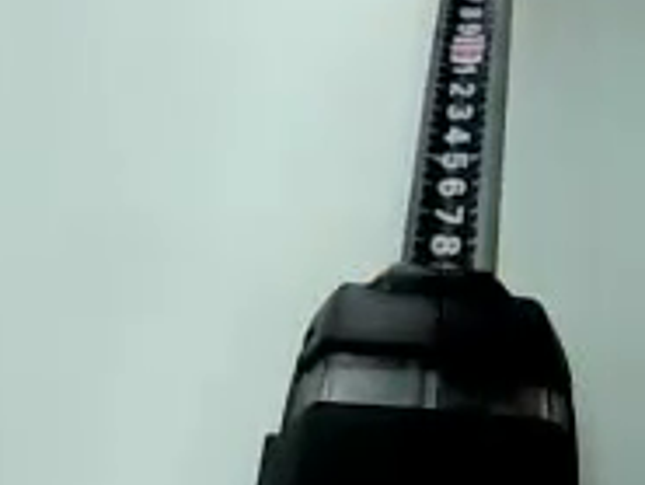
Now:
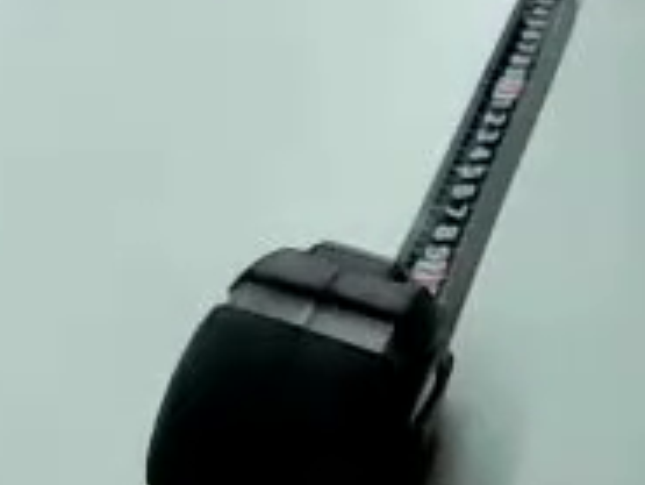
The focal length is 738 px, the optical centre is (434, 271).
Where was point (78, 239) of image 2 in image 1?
[19, 290]
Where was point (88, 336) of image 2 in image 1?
[66, 408]
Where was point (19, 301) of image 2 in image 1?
out of view
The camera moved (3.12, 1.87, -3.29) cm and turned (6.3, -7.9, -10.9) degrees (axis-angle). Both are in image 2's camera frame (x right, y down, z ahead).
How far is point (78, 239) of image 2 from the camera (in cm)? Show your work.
Match in image 1: (19, 290)
Lens distortion: too large to triangulate
Estimated depth ≈ 24.5 cm
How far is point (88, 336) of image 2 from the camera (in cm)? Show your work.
Match in image 1: (66, 408)
Lens distortion: too large to triangulate
Estimated depth ≈ 22.1 cm
